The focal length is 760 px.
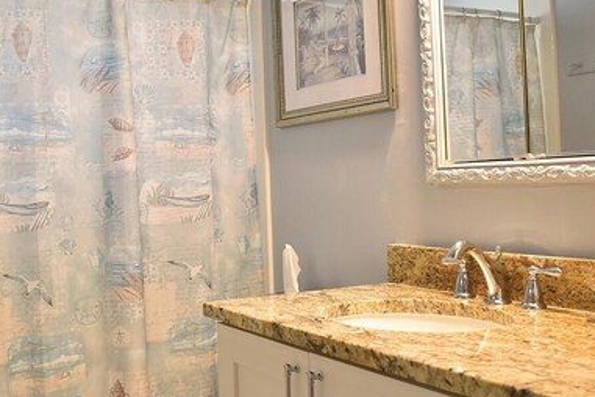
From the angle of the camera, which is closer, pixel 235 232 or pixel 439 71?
pixel 439 71

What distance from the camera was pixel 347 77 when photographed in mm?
2254

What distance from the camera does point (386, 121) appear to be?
213 centimetres

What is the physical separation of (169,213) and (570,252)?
4.59 ft

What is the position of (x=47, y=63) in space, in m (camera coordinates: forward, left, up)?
(2.41, 0.81, 0.44)

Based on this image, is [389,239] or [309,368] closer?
[309,368]

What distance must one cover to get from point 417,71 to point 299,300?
69 centimetres

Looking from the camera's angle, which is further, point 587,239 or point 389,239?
point 389,239

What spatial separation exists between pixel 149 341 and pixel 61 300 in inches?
13.2

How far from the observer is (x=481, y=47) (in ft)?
5.91

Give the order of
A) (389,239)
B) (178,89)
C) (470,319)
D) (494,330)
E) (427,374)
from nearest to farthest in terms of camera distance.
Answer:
(427,374) < (494,330) < (470,319) < (389,239) < (178,89)

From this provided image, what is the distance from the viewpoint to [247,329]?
164cm

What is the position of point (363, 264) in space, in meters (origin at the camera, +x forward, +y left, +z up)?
(2.25, -0.19, -0.20)

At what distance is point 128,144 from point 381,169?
2.90 feet

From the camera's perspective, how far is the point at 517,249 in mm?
1748

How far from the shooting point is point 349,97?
2.25 meters

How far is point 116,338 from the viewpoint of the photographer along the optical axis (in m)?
2.53

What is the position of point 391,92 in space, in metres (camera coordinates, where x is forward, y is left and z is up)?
(2.08, -0.25, 0.29)

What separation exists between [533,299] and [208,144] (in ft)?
4.52

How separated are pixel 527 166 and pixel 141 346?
57.0 inches

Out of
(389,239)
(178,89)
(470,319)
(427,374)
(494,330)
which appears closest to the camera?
(427,374)

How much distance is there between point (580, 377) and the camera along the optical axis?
3.48 feet

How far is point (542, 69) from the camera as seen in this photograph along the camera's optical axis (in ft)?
5.49
